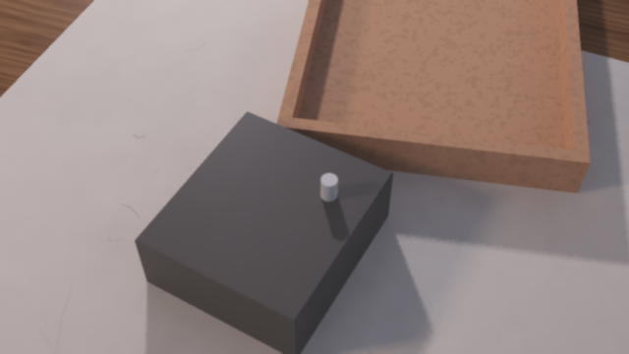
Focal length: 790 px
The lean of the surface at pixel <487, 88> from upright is 90°.
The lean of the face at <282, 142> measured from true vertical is 90°.
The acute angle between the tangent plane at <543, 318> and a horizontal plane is 0°.
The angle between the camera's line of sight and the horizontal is 50°.
